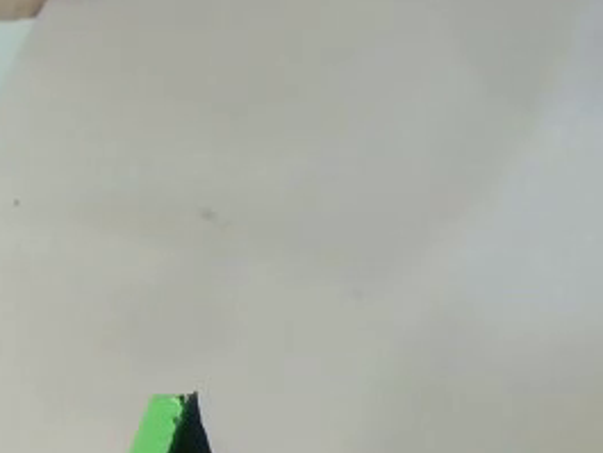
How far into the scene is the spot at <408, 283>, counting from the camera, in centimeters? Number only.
40.2
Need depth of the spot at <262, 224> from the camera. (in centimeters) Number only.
43.1
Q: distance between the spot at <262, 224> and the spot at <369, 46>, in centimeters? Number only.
10.7
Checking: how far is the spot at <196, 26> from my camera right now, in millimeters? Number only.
452
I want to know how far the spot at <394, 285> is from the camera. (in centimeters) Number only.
40.5
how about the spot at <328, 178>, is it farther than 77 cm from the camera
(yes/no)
No
